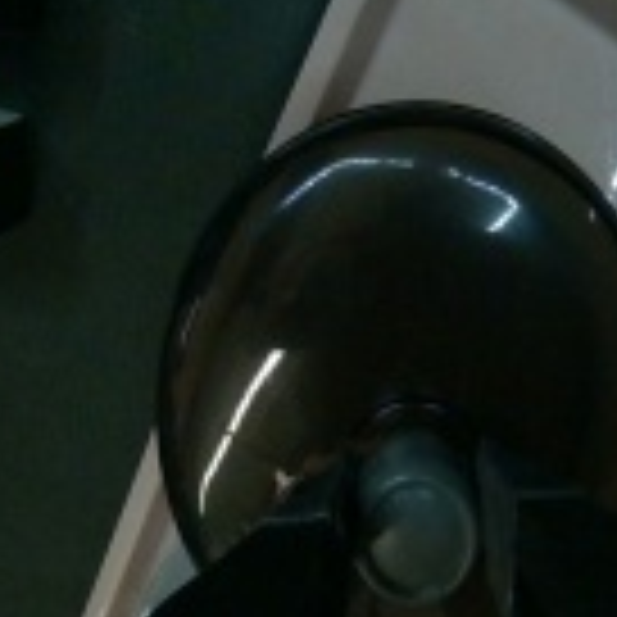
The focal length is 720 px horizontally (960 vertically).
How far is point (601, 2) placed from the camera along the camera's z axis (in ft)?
0.510

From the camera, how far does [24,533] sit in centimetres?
22.0

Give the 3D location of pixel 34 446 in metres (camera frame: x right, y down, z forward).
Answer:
(-0.079, 0.030, 0.211)

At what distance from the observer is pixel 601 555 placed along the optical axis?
0.092m

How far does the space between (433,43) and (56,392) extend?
0.405ft

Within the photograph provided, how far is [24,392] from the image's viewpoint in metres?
0.207

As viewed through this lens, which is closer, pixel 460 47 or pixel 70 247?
pixel 460 47

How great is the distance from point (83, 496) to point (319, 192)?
0.380 ft

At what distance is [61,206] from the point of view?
0.194 metres

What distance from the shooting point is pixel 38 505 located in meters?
0.217

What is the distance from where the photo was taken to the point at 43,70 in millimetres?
188

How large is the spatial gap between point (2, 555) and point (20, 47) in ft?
0.372

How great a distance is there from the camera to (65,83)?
0.616ft

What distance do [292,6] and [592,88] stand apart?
0.231ft

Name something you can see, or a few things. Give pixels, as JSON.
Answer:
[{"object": "pot lid", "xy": [410, 365]}]

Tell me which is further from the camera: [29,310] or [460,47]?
[29,310]

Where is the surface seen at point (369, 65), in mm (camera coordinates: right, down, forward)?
(15, -42, 170)

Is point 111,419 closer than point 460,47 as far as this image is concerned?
No
